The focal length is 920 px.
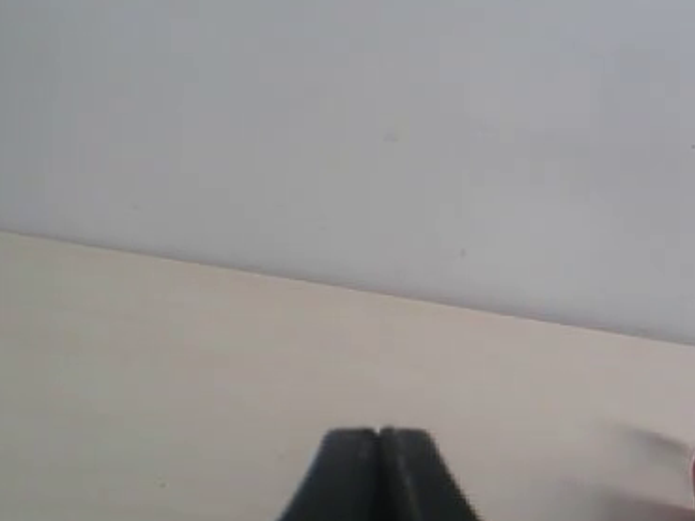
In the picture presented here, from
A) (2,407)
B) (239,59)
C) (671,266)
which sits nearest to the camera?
(2,407)

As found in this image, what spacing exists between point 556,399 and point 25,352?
34.2 centimetres

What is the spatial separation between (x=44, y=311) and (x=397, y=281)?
0.27 m

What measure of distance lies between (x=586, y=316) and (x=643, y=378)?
0.09 m

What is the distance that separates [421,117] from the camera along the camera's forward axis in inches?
26.60

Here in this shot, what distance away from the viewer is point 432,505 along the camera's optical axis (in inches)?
3.73

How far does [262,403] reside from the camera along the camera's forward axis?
0.54m

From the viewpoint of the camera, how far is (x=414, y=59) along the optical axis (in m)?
0.66

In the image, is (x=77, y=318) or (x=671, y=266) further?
(x=671, y=266)

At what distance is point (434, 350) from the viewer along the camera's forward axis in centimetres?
65.7

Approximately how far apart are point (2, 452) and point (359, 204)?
331mm

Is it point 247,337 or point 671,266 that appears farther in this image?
point 671,266

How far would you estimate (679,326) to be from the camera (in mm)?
780

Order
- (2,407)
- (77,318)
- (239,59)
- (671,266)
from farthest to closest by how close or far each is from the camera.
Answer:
1. (671,266)
2. (239,59)
3. (77,318)
4. (2,407)

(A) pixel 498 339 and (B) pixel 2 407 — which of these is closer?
(B) pixel 2 407

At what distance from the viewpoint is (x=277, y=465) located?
1.611 feet

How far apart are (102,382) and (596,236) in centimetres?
40.5

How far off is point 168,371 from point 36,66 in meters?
0.24

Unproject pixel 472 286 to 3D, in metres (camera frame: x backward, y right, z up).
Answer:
(-0.744, 0.101, -0.021)

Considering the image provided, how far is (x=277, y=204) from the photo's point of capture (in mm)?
695

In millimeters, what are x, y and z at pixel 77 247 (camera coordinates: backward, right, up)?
(-683, -196, 10)

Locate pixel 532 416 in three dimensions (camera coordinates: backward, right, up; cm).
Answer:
(-60.0, 12.1, -10.2)

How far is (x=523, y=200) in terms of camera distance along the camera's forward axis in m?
0.71
